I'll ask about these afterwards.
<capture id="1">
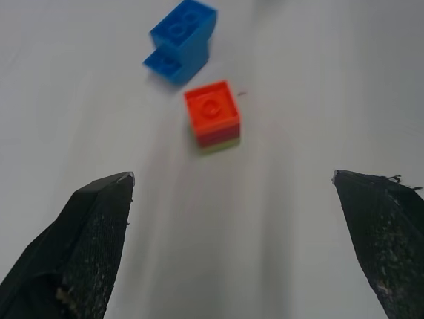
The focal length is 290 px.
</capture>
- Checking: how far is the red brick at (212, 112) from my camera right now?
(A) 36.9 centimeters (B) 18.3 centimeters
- (B)
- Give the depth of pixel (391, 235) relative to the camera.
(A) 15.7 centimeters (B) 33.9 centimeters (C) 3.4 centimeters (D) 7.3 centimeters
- (D)
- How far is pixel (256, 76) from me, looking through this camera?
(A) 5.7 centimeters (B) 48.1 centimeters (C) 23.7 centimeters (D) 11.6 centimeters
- (C)
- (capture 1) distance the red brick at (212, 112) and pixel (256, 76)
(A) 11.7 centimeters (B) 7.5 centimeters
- (B)
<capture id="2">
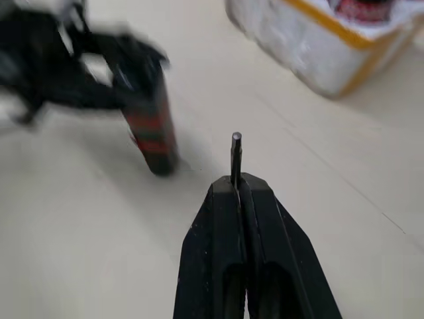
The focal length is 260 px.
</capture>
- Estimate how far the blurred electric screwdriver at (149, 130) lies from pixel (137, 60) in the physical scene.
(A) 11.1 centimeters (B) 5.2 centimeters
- (B)
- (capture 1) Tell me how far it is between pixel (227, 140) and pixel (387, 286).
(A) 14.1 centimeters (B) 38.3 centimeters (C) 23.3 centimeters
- (A)
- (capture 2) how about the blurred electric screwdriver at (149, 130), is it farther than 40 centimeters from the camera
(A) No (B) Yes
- (A)
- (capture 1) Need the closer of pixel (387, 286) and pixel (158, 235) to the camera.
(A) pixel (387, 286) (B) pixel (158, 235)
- (A)
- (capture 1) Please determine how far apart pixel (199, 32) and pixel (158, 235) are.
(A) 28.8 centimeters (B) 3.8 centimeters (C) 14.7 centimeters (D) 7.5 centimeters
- (C)
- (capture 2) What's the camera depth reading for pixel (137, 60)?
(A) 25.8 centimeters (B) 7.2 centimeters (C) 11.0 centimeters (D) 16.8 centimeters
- (D)
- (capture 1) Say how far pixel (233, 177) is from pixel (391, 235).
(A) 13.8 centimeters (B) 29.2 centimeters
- (A)
